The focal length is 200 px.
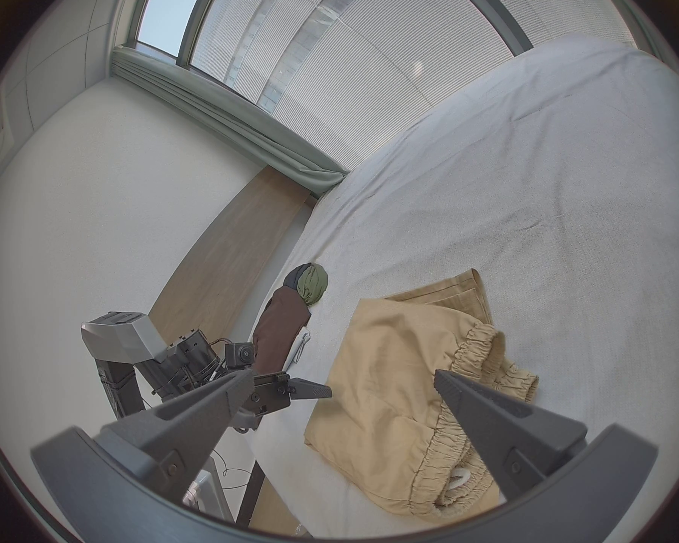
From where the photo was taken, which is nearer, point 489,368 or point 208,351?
point 489,368

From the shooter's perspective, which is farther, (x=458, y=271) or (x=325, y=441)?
(x=458, y=271)

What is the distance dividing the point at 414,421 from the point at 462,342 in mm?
94

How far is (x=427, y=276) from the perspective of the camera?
27.8 centimetres

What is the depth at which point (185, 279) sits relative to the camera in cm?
82.2

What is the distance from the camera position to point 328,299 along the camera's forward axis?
0.490 metres

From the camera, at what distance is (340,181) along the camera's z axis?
124.1 centimetres

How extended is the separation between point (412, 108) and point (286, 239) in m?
1.123

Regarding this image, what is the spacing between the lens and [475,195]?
0.274m

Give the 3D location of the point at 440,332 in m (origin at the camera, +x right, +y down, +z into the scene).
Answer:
(0.108, 0.065, 0.188)

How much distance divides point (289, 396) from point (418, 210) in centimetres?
40.8

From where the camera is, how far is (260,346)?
21.82 inches

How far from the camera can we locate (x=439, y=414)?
14.5 centimetres

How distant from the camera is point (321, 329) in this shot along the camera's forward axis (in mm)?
442

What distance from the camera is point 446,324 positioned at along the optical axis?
0.634ft

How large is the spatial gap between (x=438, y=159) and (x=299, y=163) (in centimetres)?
101.6

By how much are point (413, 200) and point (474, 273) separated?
274 millimetres

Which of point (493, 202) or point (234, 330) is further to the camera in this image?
point (234, 330)

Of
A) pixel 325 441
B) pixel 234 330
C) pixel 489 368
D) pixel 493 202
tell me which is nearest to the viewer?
pixel 489 368

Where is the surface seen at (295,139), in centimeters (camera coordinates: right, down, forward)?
(-28.1, -84.1, 109.6)

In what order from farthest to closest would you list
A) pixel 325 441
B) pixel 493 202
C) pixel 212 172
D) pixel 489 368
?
pixel 212 172, pixel 493 202, pixel 325 441, pixel 489 368

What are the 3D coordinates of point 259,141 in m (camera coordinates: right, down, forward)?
(-0.519, -0.845, 1.083)

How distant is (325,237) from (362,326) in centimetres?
52.3
